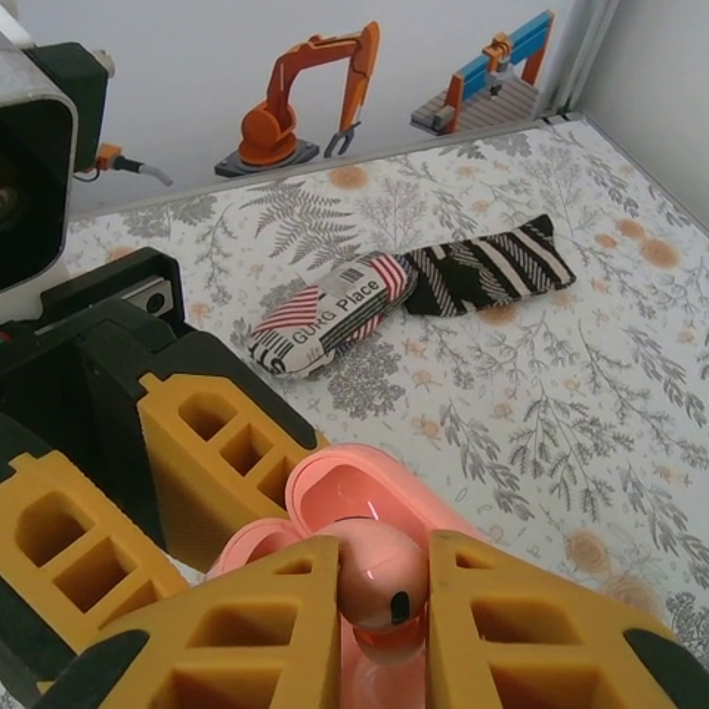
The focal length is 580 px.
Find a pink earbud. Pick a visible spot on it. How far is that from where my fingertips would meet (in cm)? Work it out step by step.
Where the fingertips would meet: pixel (383, 565), depth ≈ 9.4 cm
Pink earbud: pixel (383, 567), depth ≈ 8.4 cm
Forward = object depth − fingertip depth = 8.4 − 9.4 = -1.0 cm
Right of the fingertips ≈ 0.0 cm
Down from the fingertips ≈ -0.3 cm
Distance = √(forward² + right² + down²) = √((-1.0)² + 0.0² + (-0.3)²) = 1.0 cm
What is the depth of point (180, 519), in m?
0.139
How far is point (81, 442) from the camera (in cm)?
14.4
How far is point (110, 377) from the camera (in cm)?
12.5
